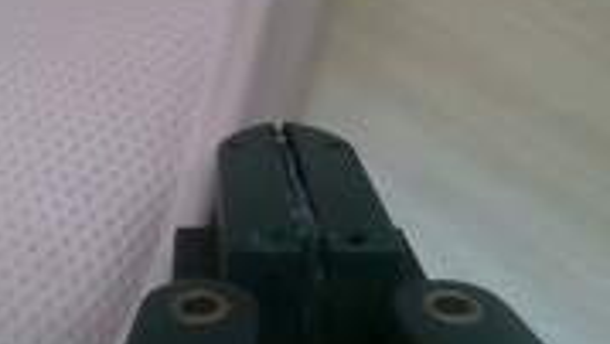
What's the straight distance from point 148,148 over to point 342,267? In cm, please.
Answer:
5.2 centimetres
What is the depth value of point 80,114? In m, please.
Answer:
0.120 metres
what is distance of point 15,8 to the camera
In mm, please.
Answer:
135 millimetres
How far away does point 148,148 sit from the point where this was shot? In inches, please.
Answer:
4.7 inches
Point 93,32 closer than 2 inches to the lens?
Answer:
No
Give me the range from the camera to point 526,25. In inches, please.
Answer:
5.8 inches
